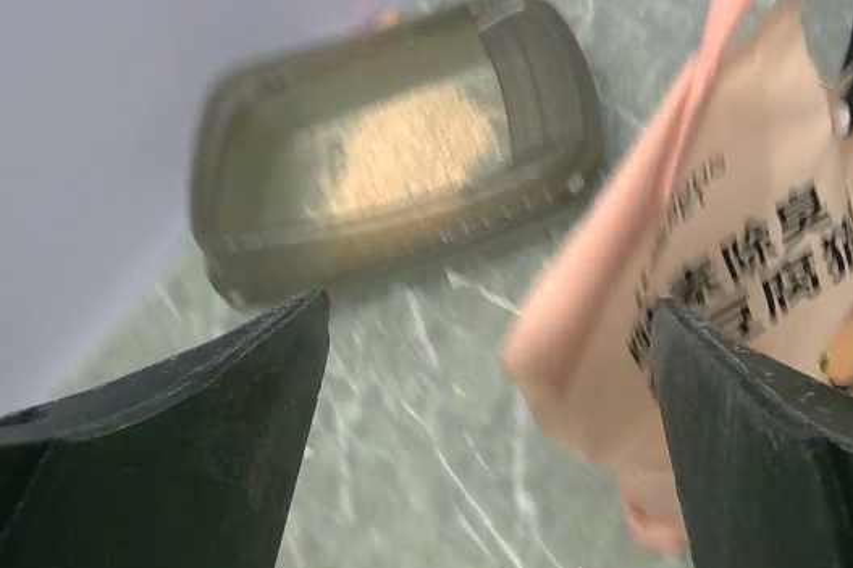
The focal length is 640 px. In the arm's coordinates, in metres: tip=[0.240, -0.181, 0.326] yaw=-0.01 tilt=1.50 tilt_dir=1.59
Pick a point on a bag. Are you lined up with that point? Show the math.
Bag: at (722, 215)
Spot straight below the gripper: (596, 451)
Offset right in the picture ≈ 0.060 m
Offset up in the picture ≈ 0.072 m
Picture right, in the arm's axes = (cos(yaw), sin(yaw)) = (cos(-0.01), sin(-0.01)) = (1.000, -0.010)
Picture up, in the arm's axes = (-sin(yaw), cos(yaw)) = (0.010, 1.000)
Move = offset right × picture right + offset up × picture up = 0.060 × (1.000, -0.010) + 0.072 × (0.010, 1.000) = (0.061, 0.071) m
New position = tip + move = (0.240, -0.181) + (0.061, 0.071) = (0.301, -0.110) m
Distance to move = √(0.061² + 0.071²) = 0.094 m
Lined up (within 0.02 m)? 0.094 ≥ 0.02, so no
